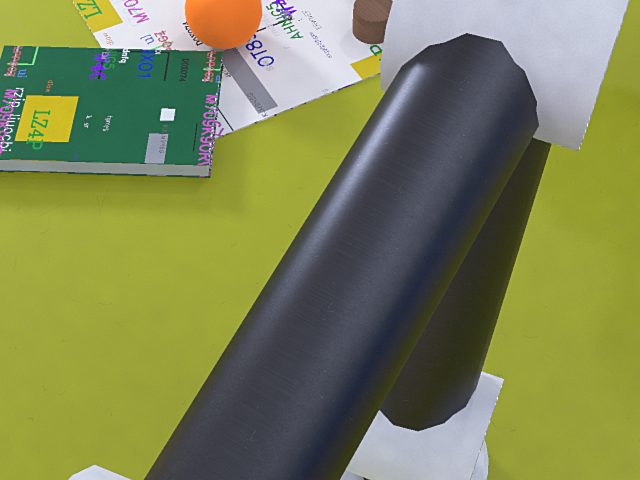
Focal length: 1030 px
- Which one's further back, the cylinder located at (370,20) or pixel (373,292)?
A) pixel (373,292)
B) the cylinder located at (370,20)
- B) the cylinder located at (370,20)
- Depth estimate for the book located at (108,111), please.
A) 50.8 cm
B) 100.6 cm
C) 71.5 cm
D) 36.1 cm
- B) 100.6 cm
- How far is pixel (282,459) from me, looking through this camera?
A) 43.1 cm
B) 61.6 cm
- A) 43.1 cm
- Which is at a greater distance from the camera, pixel (444,467) or pixel (206,61)?
A) pixel (444,467)
B) pixel (206,61)
- B) pixel (206,61)
